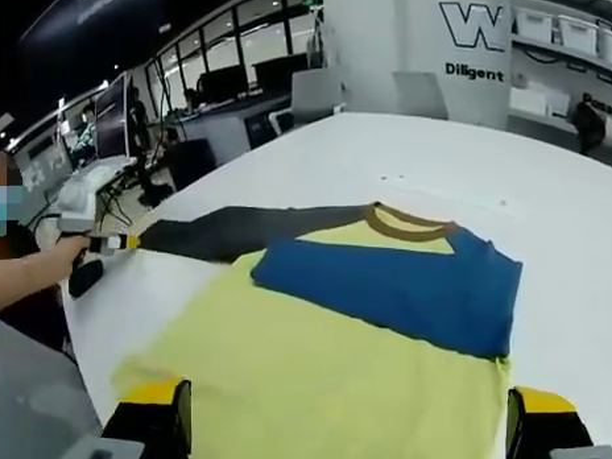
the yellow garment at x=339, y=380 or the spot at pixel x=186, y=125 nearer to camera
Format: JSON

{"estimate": "yellow garment at x=339, y=380"}

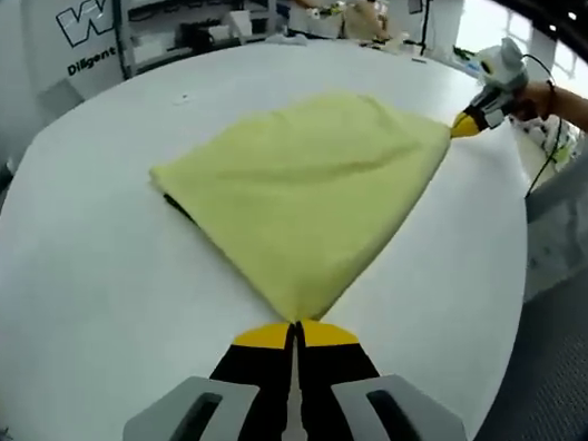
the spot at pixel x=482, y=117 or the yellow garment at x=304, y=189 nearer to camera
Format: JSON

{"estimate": "yellow garment at x=304, y=189"}

